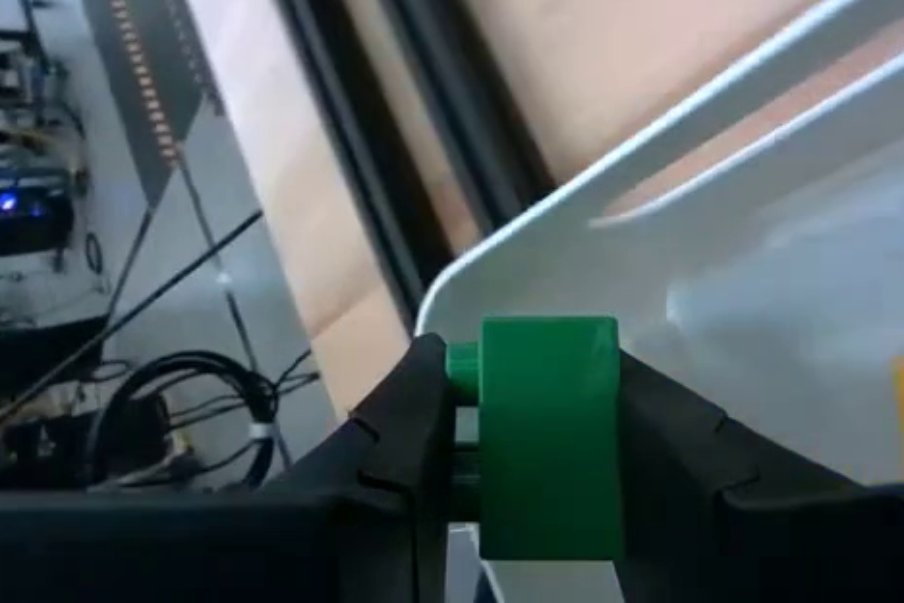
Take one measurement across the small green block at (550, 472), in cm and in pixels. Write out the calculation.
Actual size ≈ 3.1 cm
Endpoints: (549, 317), (551, 558)
Size in the image = sqrt((551 - 549)^2 + (558 - 317)^2) = 241 px
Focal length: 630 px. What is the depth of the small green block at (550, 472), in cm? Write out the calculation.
Distance from the camera = focal length * actual size / size in the image = 630 * 3.1 / 241 = 8.1 cm
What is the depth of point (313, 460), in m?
0.065
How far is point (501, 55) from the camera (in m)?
0.201
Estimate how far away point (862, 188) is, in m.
0.133
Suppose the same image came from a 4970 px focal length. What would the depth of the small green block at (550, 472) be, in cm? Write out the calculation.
Distance from the camera = focal length * actual size / size in the image = 4970 * 3.1 / 241 = 63.9 cm
